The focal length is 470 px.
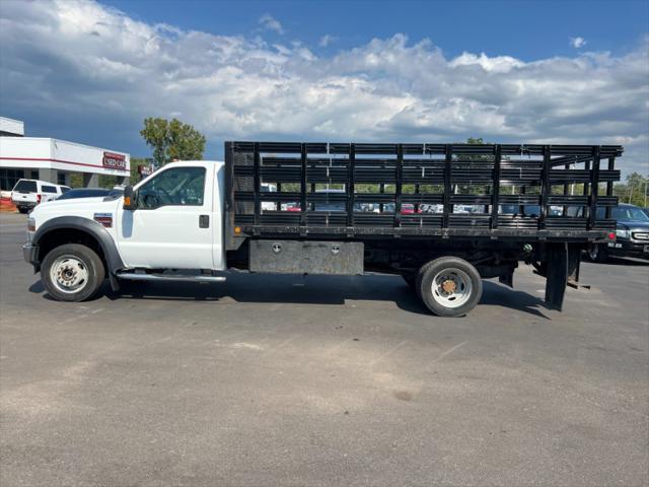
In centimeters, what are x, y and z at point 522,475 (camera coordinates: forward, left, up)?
(302, -127, -149)

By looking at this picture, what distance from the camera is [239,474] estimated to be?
295 cm

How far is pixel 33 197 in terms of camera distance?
29.2m

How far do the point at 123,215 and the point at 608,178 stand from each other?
6.91 m

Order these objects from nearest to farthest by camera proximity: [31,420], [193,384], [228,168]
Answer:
[31,420], [193,384], [228,168]

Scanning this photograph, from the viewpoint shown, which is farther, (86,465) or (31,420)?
(31,420)

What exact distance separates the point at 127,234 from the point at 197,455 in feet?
15.2

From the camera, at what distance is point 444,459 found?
3.18 meters

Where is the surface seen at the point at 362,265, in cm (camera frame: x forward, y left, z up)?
(686, -55, -32)

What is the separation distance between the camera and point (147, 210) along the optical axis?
22.8 feet

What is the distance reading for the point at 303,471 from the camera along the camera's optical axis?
3.00 meters

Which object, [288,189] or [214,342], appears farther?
[288,189]

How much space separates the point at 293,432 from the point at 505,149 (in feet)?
15.9

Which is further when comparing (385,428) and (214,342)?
(214,342)

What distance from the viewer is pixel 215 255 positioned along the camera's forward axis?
6.94m

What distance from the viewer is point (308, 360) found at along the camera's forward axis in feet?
16.3

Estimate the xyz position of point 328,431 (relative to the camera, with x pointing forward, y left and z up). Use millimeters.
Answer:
(3506, -26, -1400)

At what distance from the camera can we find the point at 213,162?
23.2 feet

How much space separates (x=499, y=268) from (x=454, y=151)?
2101mm

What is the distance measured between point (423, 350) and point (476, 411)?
60.0 inches

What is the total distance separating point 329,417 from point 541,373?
7.96 ft

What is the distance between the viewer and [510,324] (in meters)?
6.68

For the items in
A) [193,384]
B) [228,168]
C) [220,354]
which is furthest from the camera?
[228,168]
